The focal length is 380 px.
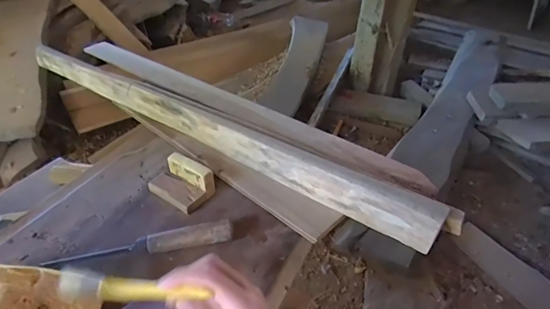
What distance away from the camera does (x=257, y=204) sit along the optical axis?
547mm

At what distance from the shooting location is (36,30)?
188.9 cm

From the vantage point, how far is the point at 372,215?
1.627 ft

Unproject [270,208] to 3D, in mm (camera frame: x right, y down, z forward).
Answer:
(-7, 76, 528)

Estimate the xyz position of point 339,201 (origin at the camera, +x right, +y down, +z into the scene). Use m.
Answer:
(0.089, 0.065, 0.518)

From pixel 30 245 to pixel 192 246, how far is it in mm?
214

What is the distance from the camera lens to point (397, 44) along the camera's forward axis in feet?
6.91

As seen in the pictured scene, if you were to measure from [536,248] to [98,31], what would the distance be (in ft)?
7.75

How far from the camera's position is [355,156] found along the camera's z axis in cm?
60.2

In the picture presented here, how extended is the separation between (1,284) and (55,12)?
2.13 m

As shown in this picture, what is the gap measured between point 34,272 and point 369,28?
2.01 m

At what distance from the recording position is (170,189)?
1.800 ft

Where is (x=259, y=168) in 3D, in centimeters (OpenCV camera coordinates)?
(-2.5, 2.1, 58.0)

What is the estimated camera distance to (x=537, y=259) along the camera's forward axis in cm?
131.6

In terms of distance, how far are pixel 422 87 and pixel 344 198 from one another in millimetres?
1774

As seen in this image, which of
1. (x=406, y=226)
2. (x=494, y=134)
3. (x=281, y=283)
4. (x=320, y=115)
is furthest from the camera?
(x=320, y=115)

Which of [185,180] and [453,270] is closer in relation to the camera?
[185,180]

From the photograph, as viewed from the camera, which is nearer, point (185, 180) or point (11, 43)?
point (185, 180)

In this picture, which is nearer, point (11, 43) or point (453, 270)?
point (453, 270)

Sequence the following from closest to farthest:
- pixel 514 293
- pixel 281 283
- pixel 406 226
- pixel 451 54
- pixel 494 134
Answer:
pixel 406 226
pixel 281 283
pixel 514 293
pixel 494 134
pixel 451 54

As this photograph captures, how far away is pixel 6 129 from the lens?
4.699 ft

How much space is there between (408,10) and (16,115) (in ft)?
6.21

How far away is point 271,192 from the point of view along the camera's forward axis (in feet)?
1.80
